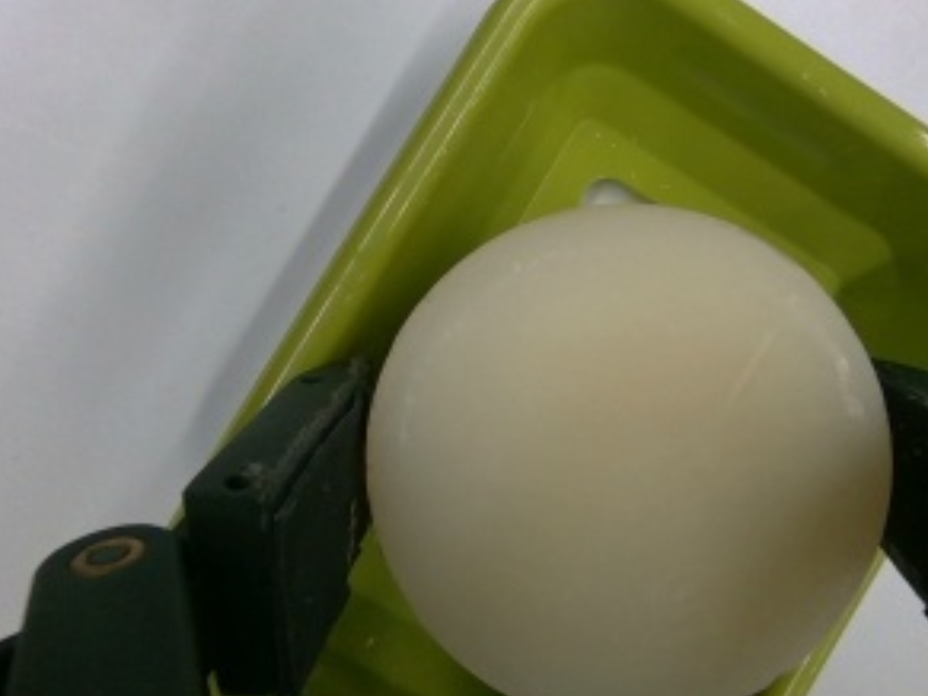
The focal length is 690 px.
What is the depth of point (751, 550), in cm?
7.6
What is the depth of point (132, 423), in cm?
12.8
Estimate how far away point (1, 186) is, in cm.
12.5
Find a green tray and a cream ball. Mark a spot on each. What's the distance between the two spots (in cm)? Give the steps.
Green tray: at (633, 87), depth ≈ 11.9 cm
Cream ball: at (633, 458), depth ≈ 7.5 cm
Difference across the image ≈ 5.8 cm
Depth difference = 11.9 - 7.5 = 4.4 cm
Straight-line distance = √(difference across the image² + depth difference²) = √(5.8² + 4.4²) = 7.3 cm
